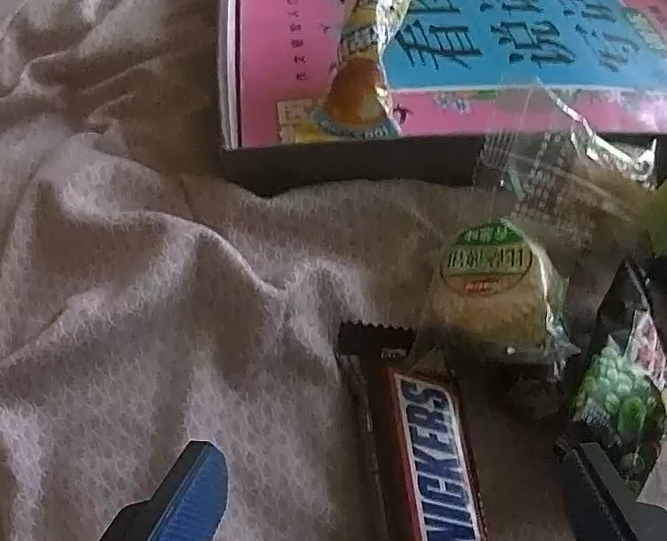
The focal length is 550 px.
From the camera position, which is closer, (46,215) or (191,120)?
(46,215)

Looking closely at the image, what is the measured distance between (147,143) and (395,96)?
0.336 feet

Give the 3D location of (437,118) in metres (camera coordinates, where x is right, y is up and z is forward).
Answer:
(0.041, 0.062, 0.216)

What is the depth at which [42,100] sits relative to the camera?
0.223 meters

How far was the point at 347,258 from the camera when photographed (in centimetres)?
17.4

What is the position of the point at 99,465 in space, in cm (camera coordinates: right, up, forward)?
(-6.7, -5.3, 13.8)

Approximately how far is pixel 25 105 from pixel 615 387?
0.262 metres

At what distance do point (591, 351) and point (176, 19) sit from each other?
23.0 centimetres

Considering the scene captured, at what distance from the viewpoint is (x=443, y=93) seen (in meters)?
0.225

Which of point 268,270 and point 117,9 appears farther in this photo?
point 117,9

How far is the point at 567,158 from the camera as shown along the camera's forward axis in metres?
0.154

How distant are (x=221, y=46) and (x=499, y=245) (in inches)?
5.14

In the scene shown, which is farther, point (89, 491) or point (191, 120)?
point (191, 120)

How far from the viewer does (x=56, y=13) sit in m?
0.231

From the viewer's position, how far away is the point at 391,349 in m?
0.160

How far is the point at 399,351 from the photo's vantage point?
15.9cm

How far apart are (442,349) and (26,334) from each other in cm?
12.6

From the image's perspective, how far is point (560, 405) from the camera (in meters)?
0.150

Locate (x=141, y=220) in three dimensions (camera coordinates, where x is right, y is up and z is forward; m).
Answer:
(-0.058, 0.016, 0.159)

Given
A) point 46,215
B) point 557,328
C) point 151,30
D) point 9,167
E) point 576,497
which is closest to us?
point 576,497

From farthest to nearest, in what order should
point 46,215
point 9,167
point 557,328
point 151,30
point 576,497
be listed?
point 151,30
point 9,167
point 46,215
point 557,328
point 576,497

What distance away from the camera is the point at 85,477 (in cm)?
13.6

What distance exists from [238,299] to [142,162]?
8.3 centimetres
